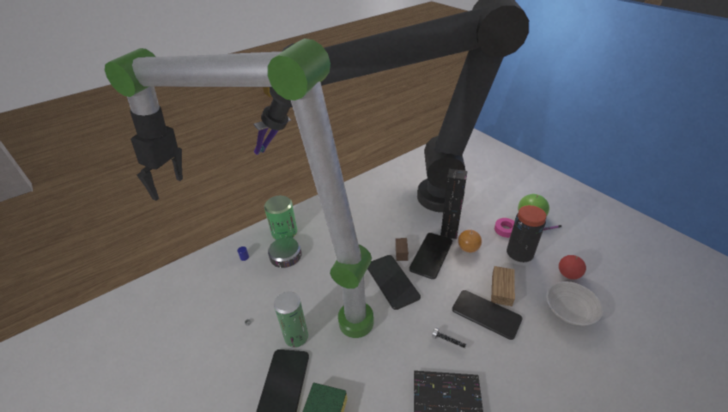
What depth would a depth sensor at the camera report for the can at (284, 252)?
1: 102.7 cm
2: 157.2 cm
1
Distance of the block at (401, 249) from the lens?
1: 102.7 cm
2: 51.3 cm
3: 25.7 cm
1
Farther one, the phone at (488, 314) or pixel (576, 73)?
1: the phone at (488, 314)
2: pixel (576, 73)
2
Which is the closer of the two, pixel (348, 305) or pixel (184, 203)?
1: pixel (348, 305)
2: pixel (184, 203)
1
